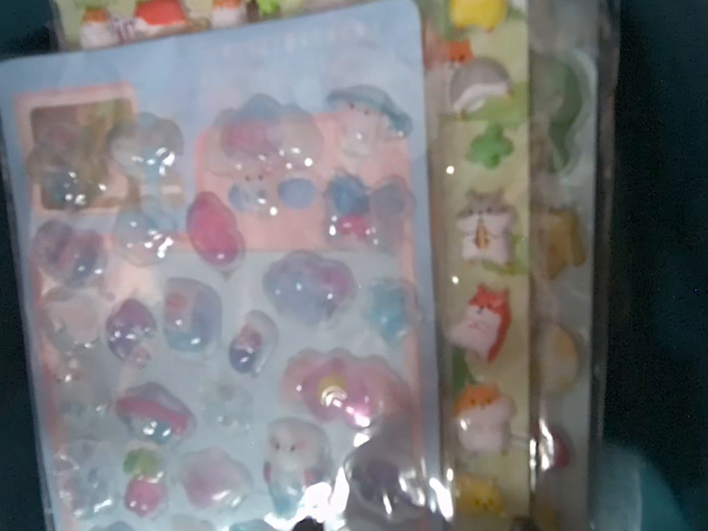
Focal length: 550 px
Guess how far point (294, 415) is from the lens. Round it.
Answer: 5 inches
From the camera, how far is point (129, 42)? Round it.
Answer: 4 inches
What distance separates point (417, 375) from the camera? Round it.
Answer: 4 inches
What's the depth to point (372, 499)? Round it.
Answer: 4 inches
Along the viewing direction, how far away is point (376, 188)? Round it.
Answer: 4 inches
Looking at this photo, what's the depth of point (190, 238)? Round it.
Answer: 5 inches
How far back from the lens is point (447, 258)? Round it.
Answer: 4 inches
